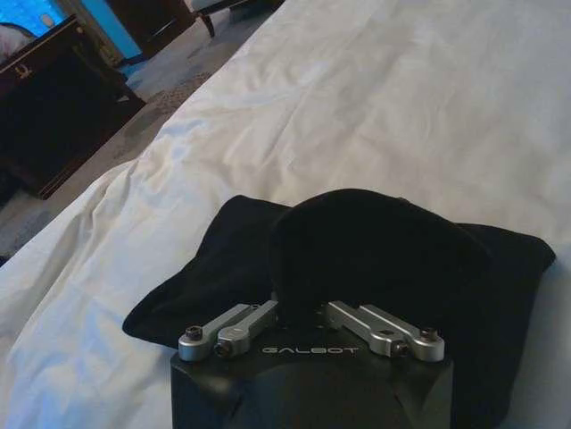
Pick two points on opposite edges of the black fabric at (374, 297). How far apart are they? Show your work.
True span ≈ 26.8 cm
Endpoints: (199, 248), (524, 340)
Span in pixels = √((524 − 199)² + (340 − 248)²) = 338 px
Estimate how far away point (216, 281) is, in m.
0.30
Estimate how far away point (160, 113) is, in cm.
285.0
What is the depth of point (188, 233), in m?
0.40
